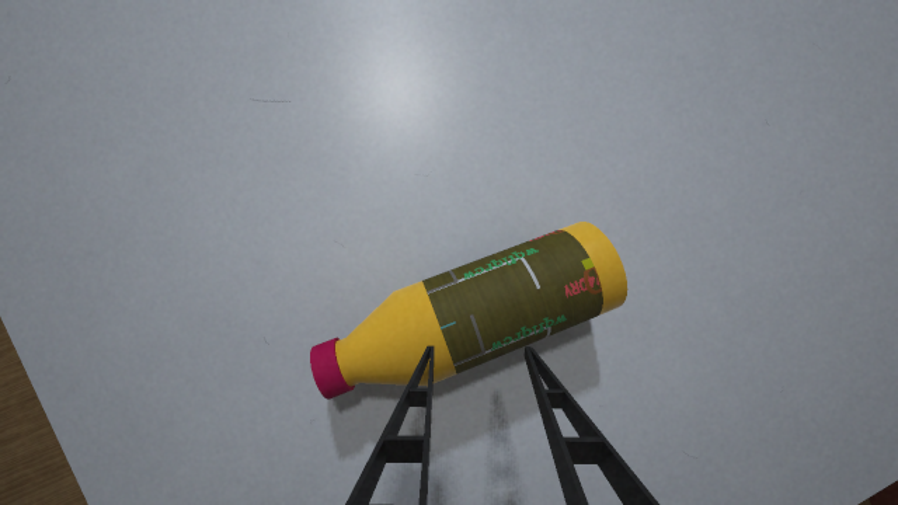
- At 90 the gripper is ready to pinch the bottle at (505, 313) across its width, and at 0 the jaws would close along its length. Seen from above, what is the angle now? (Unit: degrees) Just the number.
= 21
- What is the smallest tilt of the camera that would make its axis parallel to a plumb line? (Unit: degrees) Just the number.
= 7
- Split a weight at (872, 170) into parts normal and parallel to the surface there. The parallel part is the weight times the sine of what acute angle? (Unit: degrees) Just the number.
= 0
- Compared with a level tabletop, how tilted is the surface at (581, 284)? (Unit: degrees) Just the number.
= 2
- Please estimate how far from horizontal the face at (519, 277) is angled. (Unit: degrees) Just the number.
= 29
